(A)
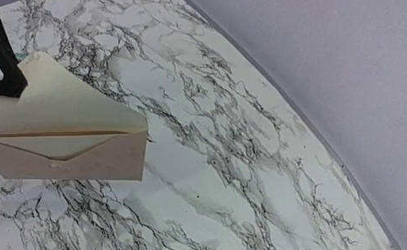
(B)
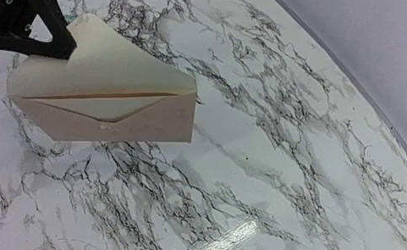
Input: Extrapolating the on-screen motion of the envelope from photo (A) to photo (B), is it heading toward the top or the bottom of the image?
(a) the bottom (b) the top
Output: (b)
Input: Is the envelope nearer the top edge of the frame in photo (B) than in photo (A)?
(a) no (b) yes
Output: (b)
